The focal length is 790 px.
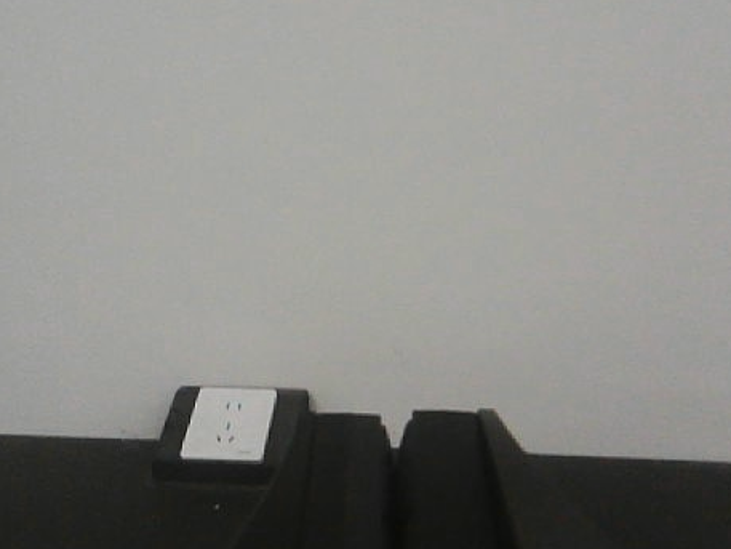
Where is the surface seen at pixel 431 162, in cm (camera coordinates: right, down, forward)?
(6.5, -11.1, 77.4)

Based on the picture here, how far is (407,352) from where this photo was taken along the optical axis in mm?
829

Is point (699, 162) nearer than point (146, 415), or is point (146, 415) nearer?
point (699, 162)

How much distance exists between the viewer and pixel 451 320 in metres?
0.813

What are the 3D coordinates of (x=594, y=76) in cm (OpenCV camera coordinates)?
(21.7, -18.9, 73.7)

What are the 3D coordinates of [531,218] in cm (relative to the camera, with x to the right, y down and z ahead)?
(16.6, -5.6, 77.4)

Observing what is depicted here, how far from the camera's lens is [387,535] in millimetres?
95

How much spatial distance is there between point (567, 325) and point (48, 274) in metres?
0.550

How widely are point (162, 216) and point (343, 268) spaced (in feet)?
0.640

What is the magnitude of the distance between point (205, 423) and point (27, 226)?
0.919ft

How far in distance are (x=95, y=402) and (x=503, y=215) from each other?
19.48 inches

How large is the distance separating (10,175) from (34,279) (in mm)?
113

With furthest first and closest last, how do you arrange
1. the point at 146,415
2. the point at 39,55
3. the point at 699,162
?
1. the point at 146,415
2. the point at 39,55
3. the point at 699,162

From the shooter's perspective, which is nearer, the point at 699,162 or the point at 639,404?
the point at 699,162

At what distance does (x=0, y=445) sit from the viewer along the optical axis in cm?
89.4

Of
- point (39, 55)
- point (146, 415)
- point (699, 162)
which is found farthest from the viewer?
point (146, 415)

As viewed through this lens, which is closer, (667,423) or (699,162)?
(699,162)

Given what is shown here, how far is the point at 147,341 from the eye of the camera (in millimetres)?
863

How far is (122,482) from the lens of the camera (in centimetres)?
81.0

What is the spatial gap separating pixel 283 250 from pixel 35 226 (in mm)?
265

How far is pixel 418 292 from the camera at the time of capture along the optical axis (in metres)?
0.809

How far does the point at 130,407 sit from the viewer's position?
888 millimetres

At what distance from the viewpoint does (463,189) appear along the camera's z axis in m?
0.776
